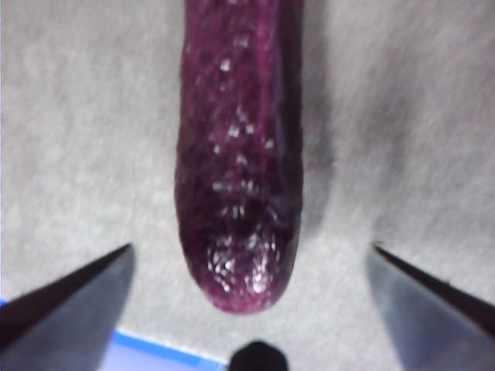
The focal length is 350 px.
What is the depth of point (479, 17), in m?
0.114
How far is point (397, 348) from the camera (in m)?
0.112
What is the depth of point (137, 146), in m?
0.152
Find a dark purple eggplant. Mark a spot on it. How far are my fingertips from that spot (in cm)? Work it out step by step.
Where the fingertips would meet: at (253, 251), depth ≈ 13.4 cm
Dark purple eggplant: at (240, 169), depth ≈ 11.1 cm
Ahead = object depth - fingertip depth = 11.1 - 13.4 = -2.3 cm
Right of the fingertips ≈ -0.4 cm
Down from the fingertips ≈ -3.1 cm
Total distance = √(ahead² + right² + down²) = √((-2.3)² + (-0.4)² + (-3.1)²) = 3.9 cm
